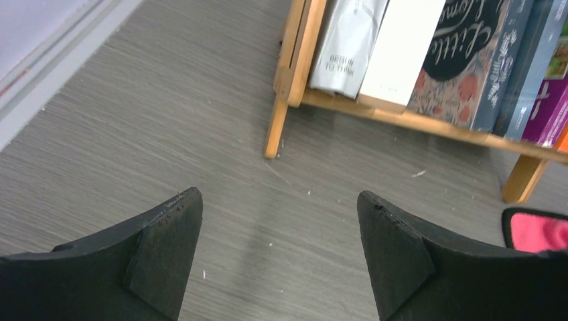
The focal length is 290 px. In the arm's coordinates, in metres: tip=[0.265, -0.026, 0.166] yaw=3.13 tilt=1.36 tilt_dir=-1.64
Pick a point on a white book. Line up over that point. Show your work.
White book: at (410, 19)
Where the gripper would land: (239, 251)
Offset right in the image ≈ 0.087 m
Offset up in the image ≈ 0.130 m
Image right, in the arm's axes = (cos(yaw), sin(yaw)) = (cos(3.13), sin(3.13)) = (-1.000, 0.012)
Image up, in the arm's axes = (-sin(yaw), cos(yaw)) = (-0.012, -1.000)
Move = offset right × image right + offset up × image up = 0.087 × (-1.000, 0.012) + 0.130 × (-0.012, -1.000) = (-0.089, -0.129) m
Goal = tip + move = (0.265, -0.026) + (-0.089, -0.129) = (0.176, -0.155) m
Length of the move = √((-0.089)² + (-0.129)²) = 0.157 m
Lined up already (within 0.02 m)? 0.157 ≥ 0.02, so no
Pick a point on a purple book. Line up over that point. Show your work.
Purple book: at (549, 117)
Where the gripper would land: (239, 251)
Offset right in the image ≈ 0.271 m
Offset up in the image ≈ 0.112 m
Image right, in the arm's axes = (cos(yaw), sin(yaw)) = (cos(3.13), sin(3.13)) = (-1.000, 0.012)
Image up, in the arm's axes = (-sin(yaw), cos(yaw)) = (-0.012, -1.000)
Move = offset right × image right + offset up × image up = 0.271 × (-1.000, 0.012) + 0.112 × (-0.012, -1.000) = (-0.272, -0.109) m
Goal = tip + move = (0.265, -0.026) + (-0.272, -0.109) = (-0.007, -0.135) m
Length of the move = √((-0.272)² + (-0.109)²) = 0.293 m
Lined up already (within 0.02 m)? 0.293 ≥ 0.02, so no
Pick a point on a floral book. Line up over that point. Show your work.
Floral book: at (460, 85)
Where the gripper would land: (239, 251)
Offset right in the image ≈ 0.195 m
Offset up in the image ≈ 0.148 m
Image right, in the arm's axes = (cos(yaw), sin(yaw)) = (cos(3.13), sin(3.13)) = (-1.000, 0.012)
Image up, in the arm's axes = (-sin(yaw), cos(yaw)) = (-0.012, -1.000)
Move = offset right × image right + offset up × image up = 0.195 × (-1.000, 0.012) + 0.148 × (-0.012, -1.000) = (-0.197, -0.146) m
Goal = tip + move = (0.265, -0.026) + (-0.197, -0.146) = (0.068, -0.172) m
Length of the move = √((-0.197)² + (-0.146)²) = 0.245 m
Lined up already (within 0.02 m)? 0.245 ≥ 0.02, so no
